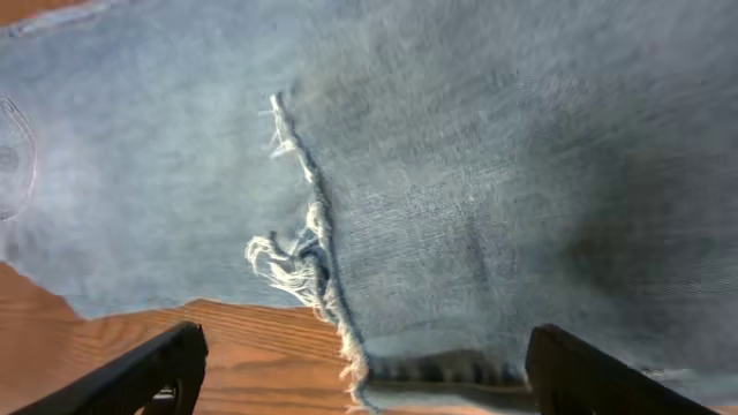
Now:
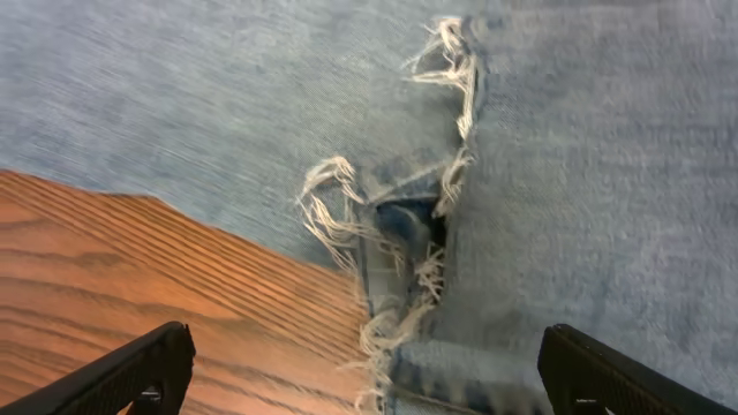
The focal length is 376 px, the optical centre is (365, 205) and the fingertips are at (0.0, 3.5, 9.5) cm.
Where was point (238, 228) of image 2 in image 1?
[249, 300]
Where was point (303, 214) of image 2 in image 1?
[267, 278]
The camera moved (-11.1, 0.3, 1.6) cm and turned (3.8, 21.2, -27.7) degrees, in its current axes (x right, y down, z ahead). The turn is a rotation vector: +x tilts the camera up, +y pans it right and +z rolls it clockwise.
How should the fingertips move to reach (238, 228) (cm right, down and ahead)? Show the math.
In image 1: (249, 300)
Lens distortion: small
Corrected for the turn = (249, 300) rotated by (-3.8, -21.2, 27.7) degrees = (19, 231)
Shift in x = 19 − 238 = -219 px
Pixels from centre = 19 − 365 = -346 px
Depth = (focal length × move right − pixels from centre × move ahead) / shift = (376 × (-11.1) − (-346) × 1.6) / (-219) = (-4173.6 − (-553.6)) / (-219) = -3620 / (-219) = 16.5 cm
Right of the camera = (x − centre x) × depth / focal length = (238 − 365) × 16.5 / 376 = -5.6 cm
Down from the camera = (y − centre y) × depth / focal length = (228 − 205) × 16.5 / 376 = 1.0 cm
From the fingertips = (right, down, depth) − fingertips = (-5.6, 1.0, 16.5) − (0.0, 3.5, 9.5) = (-5.6, -2.5, 7.0) cm
Between the fingers? no
